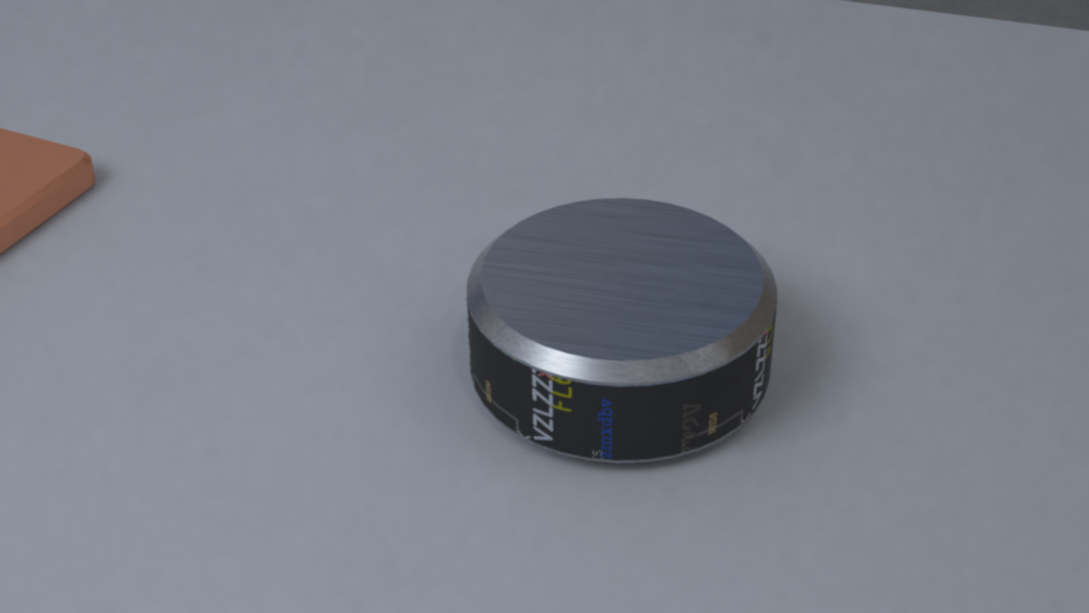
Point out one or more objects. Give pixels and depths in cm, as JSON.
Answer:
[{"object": "can", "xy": [621, 330], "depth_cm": 38.7}]

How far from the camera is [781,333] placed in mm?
443

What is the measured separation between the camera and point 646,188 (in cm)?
50.9

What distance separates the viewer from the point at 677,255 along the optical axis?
1.360ft

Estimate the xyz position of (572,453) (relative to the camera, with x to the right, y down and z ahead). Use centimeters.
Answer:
(0.7, 3.9, 39.3)

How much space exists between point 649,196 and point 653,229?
82mm

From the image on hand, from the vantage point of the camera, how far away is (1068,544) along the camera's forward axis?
37.2 centimetres

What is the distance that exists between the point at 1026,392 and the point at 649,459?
11.2 centimetres

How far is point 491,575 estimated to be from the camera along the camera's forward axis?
366mm

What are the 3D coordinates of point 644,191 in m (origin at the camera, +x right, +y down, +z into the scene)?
(0.034, -0.039, 0.508)

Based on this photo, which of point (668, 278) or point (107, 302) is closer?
point (668, 278)

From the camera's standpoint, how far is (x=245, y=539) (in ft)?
1.236

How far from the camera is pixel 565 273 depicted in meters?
0.408

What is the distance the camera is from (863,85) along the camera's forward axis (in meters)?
0.567

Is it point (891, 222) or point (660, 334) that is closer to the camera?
point (660, 334)

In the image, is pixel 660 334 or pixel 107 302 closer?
pixel 660 334

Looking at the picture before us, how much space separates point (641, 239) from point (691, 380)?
2.24 inches

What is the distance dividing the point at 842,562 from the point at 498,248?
0.418 ft
